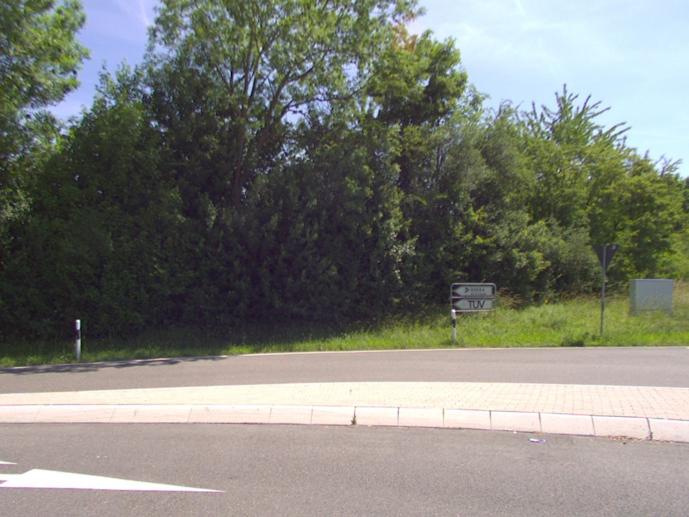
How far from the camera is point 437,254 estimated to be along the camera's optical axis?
20398 millimetres

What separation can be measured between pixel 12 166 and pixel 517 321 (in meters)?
18.0

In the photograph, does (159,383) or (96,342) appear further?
(96,342)

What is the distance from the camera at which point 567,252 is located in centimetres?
2290

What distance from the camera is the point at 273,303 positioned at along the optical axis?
57.6ft

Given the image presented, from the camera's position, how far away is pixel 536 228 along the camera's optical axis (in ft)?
73.9

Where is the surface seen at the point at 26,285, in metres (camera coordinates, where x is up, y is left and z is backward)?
(-0.74, 9.37, -15.70)

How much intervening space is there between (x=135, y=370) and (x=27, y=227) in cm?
748

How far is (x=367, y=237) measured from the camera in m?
18.8

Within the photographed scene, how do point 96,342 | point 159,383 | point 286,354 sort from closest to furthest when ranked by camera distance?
1. point 159,383
2. point 286,354
3. point 96,342

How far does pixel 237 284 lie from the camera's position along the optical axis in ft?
59.4

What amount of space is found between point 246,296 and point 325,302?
270 centimetres

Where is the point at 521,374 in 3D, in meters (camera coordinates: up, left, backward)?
(-2.10, -3.25, -10.71)

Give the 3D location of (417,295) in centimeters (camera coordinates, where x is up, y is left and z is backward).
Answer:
(-126, -250, -1973)

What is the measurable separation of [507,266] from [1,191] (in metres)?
17.4

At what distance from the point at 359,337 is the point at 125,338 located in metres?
7.34

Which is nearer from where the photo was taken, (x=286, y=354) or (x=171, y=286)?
(x=286, y=354)

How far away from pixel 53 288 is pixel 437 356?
11.3 m

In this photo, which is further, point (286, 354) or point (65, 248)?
point (65, 248)

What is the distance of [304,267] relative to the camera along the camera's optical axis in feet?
59.5

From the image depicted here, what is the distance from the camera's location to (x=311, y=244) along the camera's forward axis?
59.2 feet

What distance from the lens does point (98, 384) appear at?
9.98 m

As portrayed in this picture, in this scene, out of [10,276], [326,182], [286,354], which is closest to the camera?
[286,354]
